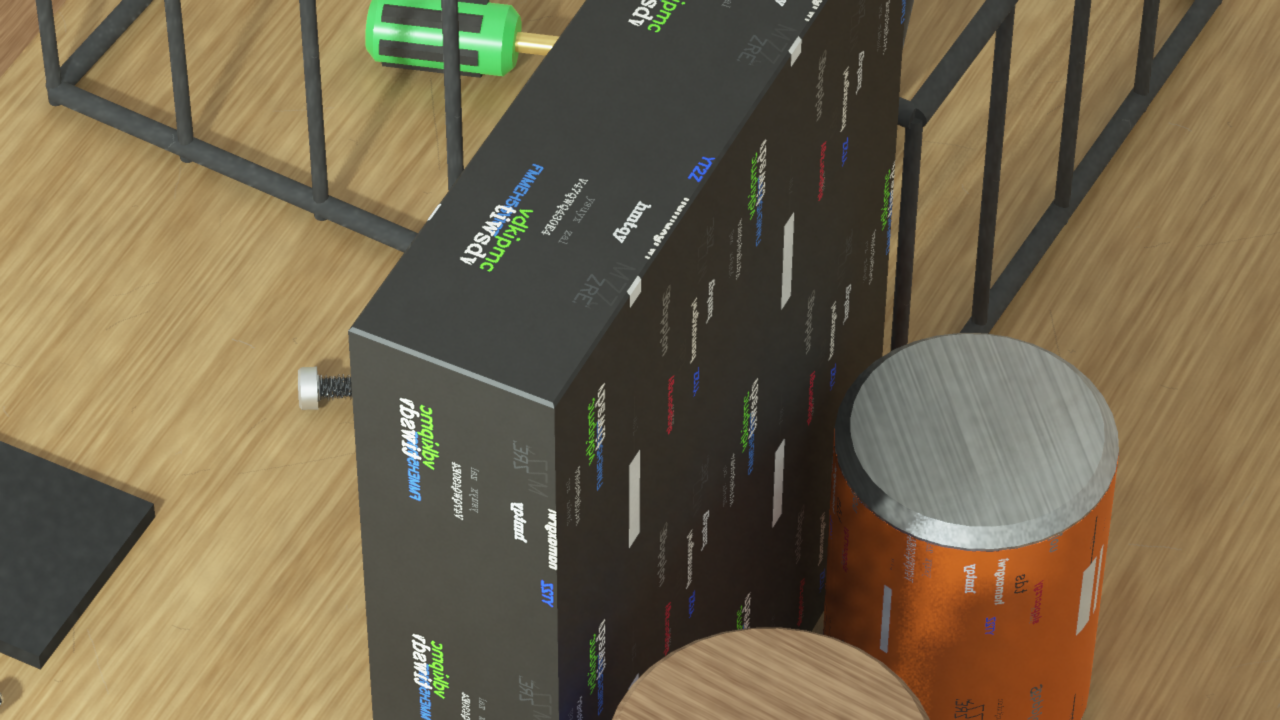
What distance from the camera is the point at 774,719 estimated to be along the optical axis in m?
1.10

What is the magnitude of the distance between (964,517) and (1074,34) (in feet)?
0.70

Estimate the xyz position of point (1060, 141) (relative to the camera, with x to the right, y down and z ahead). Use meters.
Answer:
(0.125, -0.065, 1.383)

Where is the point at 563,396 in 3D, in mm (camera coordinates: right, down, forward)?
(-17, 8, 1025)

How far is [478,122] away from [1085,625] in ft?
0.97

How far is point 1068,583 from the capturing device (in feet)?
3.98

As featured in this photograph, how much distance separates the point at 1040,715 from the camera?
124.9cm

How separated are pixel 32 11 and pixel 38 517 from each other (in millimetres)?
1367

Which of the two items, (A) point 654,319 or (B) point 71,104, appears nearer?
(A) point 654,319

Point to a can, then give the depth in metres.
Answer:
[973, 525], 1.187 metres

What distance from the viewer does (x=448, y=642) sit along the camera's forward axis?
3.624 feet

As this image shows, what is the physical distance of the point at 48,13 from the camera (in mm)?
1410

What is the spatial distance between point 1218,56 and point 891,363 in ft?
0.91

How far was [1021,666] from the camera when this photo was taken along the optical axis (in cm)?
122.8

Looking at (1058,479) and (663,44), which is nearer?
(663,44)

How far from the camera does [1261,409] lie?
4.459ft

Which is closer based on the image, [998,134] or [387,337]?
[387,337]

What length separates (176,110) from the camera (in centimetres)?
140.7
